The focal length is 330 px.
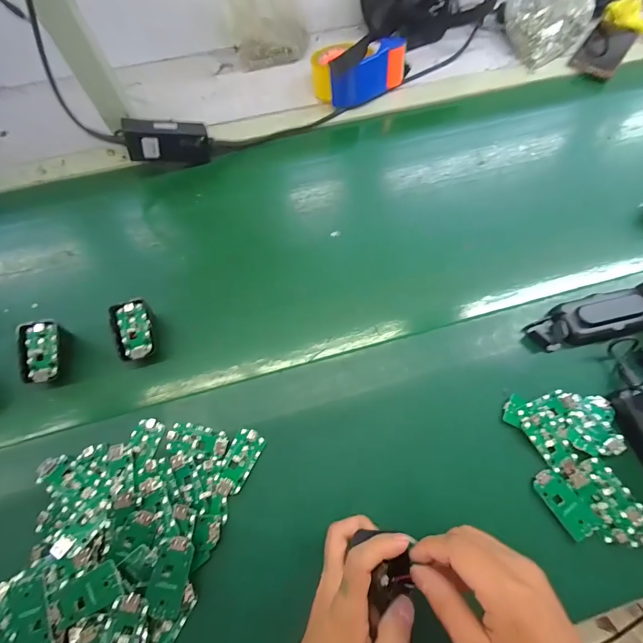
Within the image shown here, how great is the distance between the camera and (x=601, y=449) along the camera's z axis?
1.109 ft

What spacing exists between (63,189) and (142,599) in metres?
0.582

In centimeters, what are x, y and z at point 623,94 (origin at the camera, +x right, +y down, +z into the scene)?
(66.4, -49.9, 72.8)

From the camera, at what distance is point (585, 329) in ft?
1.254

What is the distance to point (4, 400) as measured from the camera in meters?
0.398

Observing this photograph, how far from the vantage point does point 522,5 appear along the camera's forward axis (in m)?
0.622

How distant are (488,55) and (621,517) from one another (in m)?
0.775

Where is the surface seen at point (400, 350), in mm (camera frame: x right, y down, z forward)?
(94, 34, 392)

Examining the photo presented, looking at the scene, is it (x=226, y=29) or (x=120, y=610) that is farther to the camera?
(x=226, y=29)

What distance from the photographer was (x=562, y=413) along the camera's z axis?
357mm

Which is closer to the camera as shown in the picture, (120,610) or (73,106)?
(120,610)

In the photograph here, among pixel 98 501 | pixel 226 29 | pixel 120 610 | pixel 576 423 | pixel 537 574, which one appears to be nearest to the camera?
pixel 537 574

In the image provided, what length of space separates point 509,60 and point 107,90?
27.45 inches

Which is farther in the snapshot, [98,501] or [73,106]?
[73,106]

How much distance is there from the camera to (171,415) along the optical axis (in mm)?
361

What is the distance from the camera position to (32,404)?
439 mm

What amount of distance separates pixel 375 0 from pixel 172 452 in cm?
84.8

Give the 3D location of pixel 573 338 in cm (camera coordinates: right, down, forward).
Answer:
(29.5, 1.9, 38.9)

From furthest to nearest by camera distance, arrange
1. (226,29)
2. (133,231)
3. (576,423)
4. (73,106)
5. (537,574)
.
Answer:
(133,231)
(226,29)
(73,106)
(576,423)
(537,574)

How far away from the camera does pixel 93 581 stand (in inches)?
11.21

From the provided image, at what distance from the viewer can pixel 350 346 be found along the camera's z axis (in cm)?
40.7

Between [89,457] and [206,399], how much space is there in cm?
12.7

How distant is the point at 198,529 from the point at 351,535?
0.478ft
